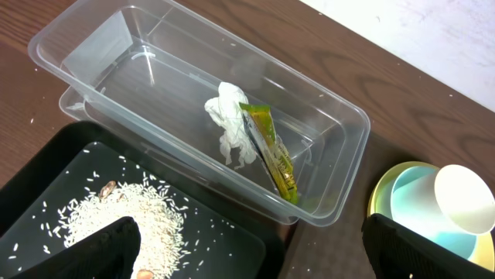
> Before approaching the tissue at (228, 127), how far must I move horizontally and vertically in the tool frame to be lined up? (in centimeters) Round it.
3 centimeters left / 5 centimeters down
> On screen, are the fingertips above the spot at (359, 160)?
No
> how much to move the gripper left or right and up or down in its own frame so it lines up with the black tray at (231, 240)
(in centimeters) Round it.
2 centimeters left / 16 centimeters down
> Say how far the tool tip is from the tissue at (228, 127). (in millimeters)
About 219 millimeters
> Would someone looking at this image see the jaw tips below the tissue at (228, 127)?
Yes
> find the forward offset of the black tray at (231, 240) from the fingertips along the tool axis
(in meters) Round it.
About 0.14 meters
